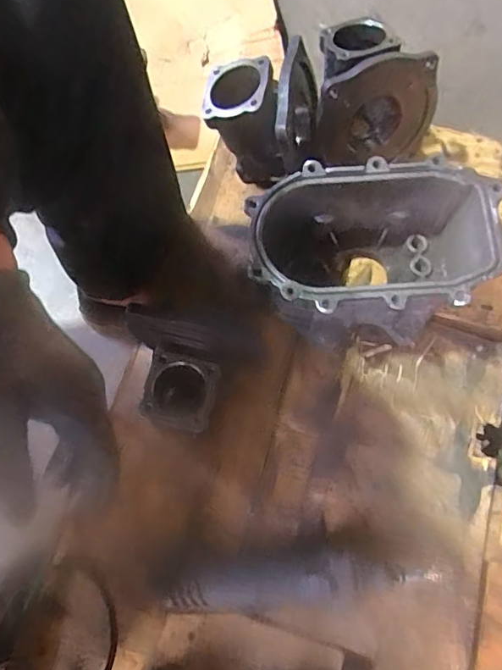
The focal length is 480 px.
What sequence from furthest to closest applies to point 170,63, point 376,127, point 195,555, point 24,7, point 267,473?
point 170,63 > point 376,127 > point 267,473 > point 195,555 > point 24,7

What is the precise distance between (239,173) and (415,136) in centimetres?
22.6

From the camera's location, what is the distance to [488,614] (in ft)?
1.64

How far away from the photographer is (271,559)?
49.2 cm

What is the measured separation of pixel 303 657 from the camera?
0.48 metres

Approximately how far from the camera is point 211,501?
54.2cm

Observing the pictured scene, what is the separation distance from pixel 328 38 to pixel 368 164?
0.19 m

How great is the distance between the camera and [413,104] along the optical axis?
58.5 cm

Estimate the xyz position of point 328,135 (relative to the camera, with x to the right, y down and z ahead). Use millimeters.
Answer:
(95, -247, 625)

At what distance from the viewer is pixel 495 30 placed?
887 mm

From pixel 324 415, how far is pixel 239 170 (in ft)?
1.15

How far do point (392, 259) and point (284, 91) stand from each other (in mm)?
234

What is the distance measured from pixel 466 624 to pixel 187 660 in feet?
0.98

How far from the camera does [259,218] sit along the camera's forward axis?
0.52 m

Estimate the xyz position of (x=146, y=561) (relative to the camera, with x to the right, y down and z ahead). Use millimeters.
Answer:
(-114, 246, 497)

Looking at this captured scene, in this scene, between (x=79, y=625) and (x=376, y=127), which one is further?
(x=376, y=127)

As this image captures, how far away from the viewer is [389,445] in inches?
22.27

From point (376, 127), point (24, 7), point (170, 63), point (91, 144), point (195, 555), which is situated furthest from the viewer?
point (170, 63)

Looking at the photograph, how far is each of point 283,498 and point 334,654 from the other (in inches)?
6.56

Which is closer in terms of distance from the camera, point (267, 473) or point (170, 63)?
point (267, 473)

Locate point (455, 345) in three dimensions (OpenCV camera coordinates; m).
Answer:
(0.252, 0.014, 0.602)

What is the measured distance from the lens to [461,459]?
0.56 metres

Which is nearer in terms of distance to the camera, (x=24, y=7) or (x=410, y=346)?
(x=24, y=7)
